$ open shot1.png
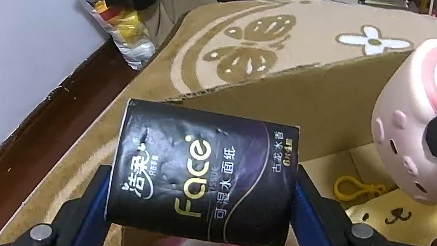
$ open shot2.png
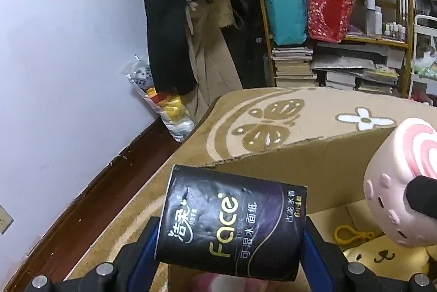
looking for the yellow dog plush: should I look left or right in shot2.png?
right

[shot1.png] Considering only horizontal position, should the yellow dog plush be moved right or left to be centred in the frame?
left

